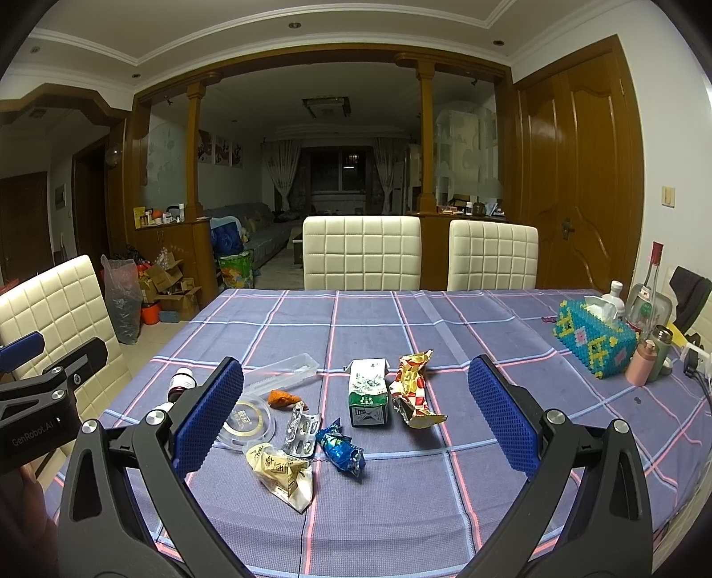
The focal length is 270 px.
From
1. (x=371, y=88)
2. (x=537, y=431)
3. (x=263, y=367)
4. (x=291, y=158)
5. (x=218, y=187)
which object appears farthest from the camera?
(x=291, y=158)

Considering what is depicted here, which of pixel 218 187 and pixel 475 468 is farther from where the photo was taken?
pixel 218 187

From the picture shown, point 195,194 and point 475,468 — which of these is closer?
point 475,468

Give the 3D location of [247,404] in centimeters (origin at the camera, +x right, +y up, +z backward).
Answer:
(-15.5, -17.1, -34.6)

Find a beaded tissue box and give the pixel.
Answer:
(594, 337)

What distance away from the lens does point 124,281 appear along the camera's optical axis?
1.68 metres

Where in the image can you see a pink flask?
[641,363]

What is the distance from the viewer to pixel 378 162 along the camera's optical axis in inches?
195.35

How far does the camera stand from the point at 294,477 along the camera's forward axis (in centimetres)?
21.9

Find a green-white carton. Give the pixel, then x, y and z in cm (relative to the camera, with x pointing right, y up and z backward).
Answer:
[368,391], at (1.7, -13.9, -33.8)

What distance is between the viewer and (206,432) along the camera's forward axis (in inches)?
2.96

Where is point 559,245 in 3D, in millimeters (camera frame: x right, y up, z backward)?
(1363, 266, -1449)

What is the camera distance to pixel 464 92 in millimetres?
2314

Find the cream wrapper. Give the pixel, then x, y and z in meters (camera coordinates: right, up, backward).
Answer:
(281, 476), at (-0.074, -0.192, -0.219)

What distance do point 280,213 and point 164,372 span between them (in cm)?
543.1

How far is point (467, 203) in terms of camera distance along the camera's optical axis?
7.151 ft

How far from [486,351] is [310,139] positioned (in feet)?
18.09

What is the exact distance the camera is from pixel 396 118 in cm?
419.4

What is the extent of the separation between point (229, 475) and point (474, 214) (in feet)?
7.85

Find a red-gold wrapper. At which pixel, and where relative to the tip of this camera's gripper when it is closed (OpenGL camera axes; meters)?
(412, 389), offset (0.076, -0.105, -0.218)

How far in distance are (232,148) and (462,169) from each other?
3.89m

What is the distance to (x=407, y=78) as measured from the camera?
97.86 inches

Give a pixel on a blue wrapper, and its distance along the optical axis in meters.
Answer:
(341,449), 0.252 meters
